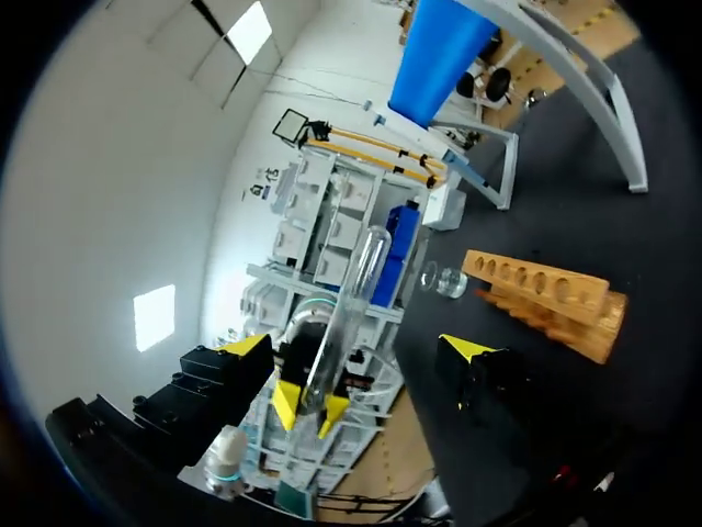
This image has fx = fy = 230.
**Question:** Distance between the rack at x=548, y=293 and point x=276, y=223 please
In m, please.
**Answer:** about 2.50 m

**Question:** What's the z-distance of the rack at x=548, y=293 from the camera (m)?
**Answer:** about 0.15 m

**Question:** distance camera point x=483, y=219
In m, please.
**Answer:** about 0.44 m

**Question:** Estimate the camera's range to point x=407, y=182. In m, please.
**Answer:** about 2.24 m

